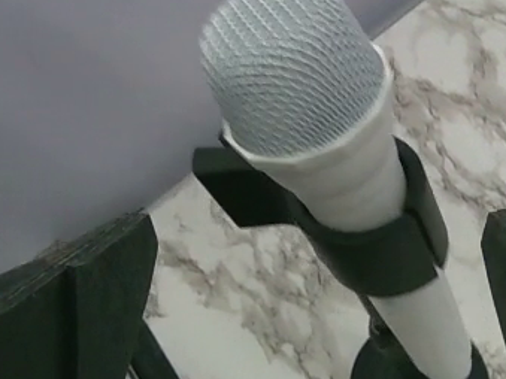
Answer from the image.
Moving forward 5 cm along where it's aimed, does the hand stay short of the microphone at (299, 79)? No
